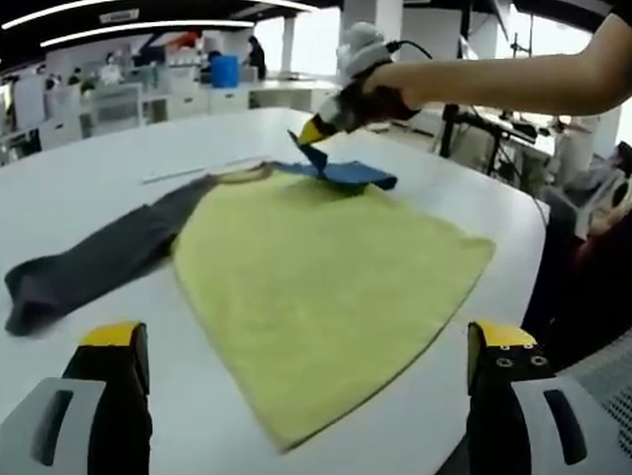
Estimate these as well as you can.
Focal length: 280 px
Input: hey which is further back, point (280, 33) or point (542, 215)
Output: point (280, 33)
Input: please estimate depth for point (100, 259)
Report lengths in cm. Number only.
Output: 26.1
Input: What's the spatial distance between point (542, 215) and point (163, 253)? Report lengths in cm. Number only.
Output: 71.4
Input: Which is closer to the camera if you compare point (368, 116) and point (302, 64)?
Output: point (368, 116)
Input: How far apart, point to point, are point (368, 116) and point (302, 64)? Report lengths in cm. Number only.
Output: 608.7
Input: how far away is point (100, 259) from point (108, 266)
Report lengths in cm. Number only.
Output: 2.4
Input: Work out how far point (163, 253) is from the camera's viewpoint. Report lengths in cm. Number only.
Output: 29.2
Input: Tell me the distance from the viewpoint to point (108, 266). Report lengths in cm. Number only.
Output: 25.3
